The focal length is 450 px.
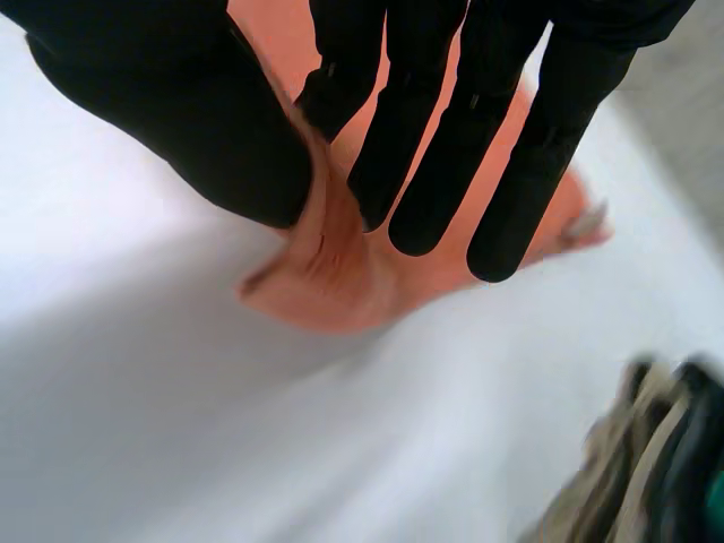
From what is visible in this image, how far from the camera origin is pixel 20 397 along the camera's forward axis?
5.71 inches

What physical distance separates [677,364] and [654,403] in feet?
0.40

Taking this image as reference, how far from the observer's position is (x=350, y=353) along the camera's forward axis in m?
0.22

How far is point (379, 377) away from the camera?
0.22m

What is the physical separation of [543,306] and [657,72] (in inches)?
15.87

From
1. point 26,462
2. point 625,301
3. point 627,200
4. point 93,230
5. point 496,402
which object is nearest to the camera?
point 26,462

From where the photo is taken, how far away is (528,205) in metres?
0.12

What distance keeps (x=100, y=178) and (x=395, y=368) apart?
160 millimetres

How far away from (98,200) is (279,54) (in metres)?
0.14

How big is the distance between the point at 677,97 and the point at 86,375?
25.18 inches

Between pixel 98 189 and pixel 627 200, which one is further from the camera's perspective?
pixel 627 200

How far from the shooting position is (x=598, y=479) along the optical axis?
254 millimetres

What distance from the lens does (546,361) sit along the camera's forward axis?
0.952 feet

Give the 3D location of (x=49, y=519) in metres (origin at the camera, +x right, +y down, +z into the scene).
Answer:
(-0.096, 0.078, 0.137)

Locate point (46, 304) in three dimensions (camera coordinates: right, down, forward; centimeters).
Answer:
(-11.2, 1.3, 15.9)

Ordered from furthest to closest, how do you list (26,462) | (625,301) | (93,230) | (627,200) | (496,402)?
1. (627,200)
2. (625,301)
3. (496,402)
4. (93,230)
5. (26,462)

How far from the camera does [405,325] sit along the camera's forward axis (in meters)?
0.24

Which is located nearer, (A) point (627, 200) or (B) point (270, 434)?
(B) point (270, 434)

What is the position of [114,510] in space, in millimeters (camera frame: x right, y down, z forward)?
(-81, 81, 146)

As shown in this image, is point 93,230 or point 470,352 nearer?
point 93,230

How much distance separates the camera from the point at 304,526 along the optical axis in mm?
175

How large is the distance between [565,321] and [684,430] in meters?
0.09

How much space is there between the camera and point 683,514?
0.21m
